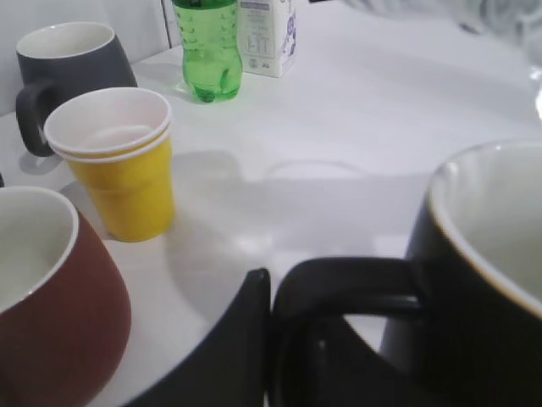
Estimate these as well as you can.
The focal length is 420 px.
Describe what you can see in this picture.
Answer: A close-up view shows a dark mug with its handle near the camera, with a dark red cup, yellow paper cups, another dark mug, a green bottle and a white carton around it.
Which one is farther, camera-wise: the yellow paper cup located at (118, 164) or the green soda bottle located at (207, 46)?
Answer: green soda bottle
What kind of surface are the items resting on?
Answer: They are resting on a smooth, slightly shiny white surface.
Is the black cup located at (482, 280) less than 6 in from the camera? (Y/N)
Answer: Y
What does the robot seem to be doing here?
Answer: It seems to be reaching for or holding a dark mug by its handle.
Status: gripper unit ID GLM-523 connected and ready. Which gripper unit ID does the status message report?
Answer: The gripper unit ID is GLM-523.
